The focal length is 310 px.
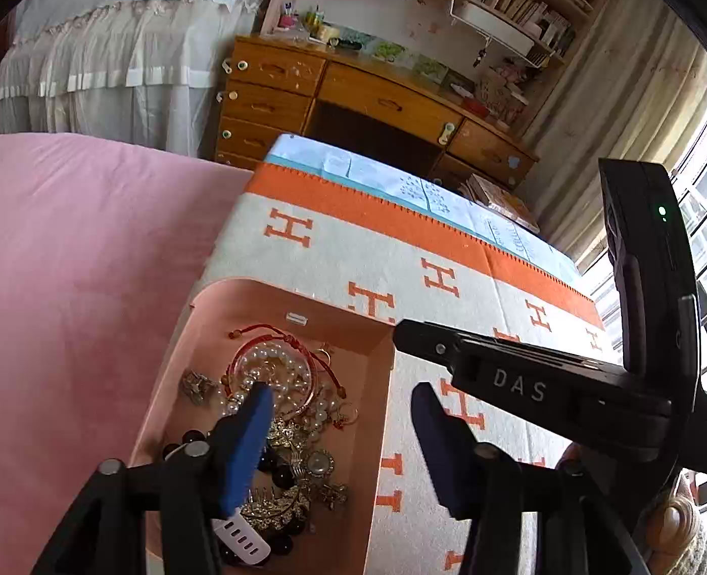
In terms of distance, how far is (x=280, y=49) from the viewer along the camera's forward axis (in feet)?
2.594

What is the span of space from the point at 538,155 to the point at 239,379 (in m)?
1.300

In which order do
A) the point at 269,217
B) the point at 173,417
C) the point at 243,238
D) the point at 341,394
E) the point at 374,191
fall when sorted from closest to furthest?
the point at 173,417, the point at 341,394, the point at 243,238, the point at 269,217, the point at 374,191

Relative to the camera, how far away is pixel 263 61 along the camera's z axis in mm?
822

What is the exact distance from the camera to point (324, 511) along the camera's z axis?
0.156 meters

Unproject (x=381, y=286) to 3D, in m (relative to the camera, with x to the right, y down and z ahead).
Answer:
(0.027, -0.001, 0.301)

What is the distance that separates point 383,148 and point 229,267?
3.423ft

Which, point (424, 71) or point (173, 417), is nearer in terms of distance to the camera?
point (173, 417)

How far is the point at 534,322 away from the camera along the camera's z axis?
0.367 m

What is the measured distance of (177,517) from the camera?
45 mm

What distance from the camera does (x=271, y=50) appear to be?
0.793 m

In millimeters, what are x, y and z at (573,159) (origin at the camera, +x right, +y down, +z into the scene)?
(769, -463, 819)

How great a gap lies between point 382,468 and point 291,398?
8.2 centimetres

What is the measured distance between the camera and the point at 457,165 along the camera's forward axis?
1.056 metres

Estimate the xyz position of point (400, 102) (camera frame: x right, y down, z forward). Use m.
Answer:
(0.165, -0.630, 0.920)

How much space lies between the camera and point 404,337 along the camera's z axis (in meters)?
0.171

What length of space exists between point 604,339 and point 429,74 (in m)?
1.387

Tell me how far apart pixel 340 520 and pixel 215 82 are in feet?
4.292

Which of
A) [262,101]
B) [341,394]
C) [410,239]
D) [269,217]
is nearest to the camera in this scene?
[341,394]

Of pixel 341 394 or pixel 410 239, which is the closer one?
pixel 341 394

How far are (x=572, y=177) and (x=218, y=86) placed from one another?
1319 millimetres

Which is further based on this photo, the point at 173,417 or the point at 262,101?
the point at 262,101

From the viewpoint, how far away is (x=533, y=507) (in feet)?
0.176
